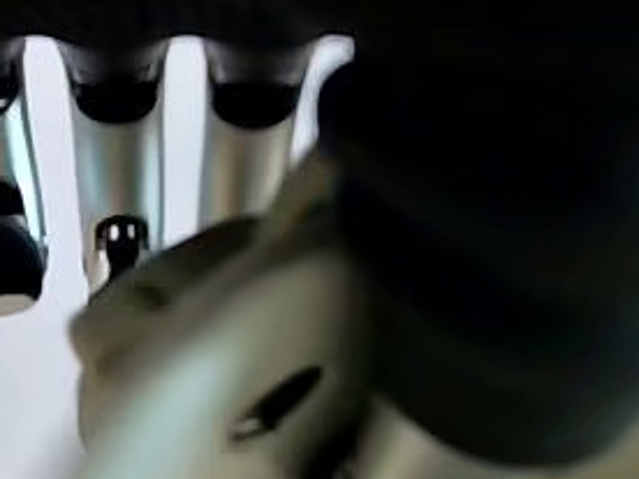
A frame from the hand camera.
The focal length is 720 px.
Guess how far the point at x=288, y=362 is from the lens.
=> Approximately 3.2 inches
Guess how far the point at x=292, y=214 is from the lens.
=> Approximately 3.1 inches
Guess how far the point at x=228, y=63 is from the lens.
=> Approximately 4.3 inches
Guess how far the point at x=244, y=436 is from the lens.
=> Approximately 3.4 inches
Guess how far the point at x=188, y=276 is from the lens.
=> Approximately 3.3 inches
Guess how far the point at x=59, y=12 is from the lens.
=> Approximately 3.1 inches
